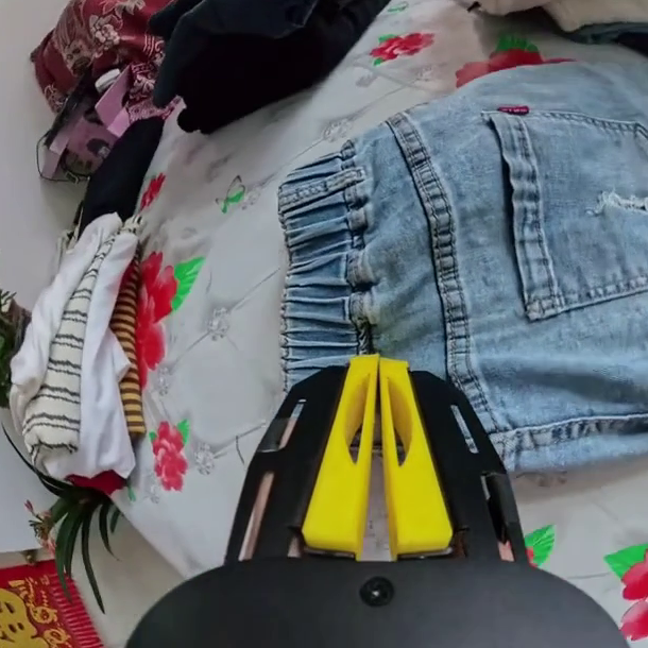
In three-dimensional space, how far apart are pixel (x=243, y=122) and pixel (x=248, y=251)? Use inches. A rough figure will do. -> 9
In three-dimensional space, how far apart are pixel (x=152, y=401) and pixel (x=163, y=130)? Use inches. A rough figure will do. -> 23
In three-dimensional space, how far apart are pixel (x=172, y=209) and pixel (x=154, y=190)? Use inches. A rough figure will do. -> 5
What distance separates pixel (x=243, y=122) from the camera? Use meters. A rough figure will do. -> 0.35
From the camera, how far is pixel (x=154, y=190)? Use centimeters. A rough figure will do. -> 46
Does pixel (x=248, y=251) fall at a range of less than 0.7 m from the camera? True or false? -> True
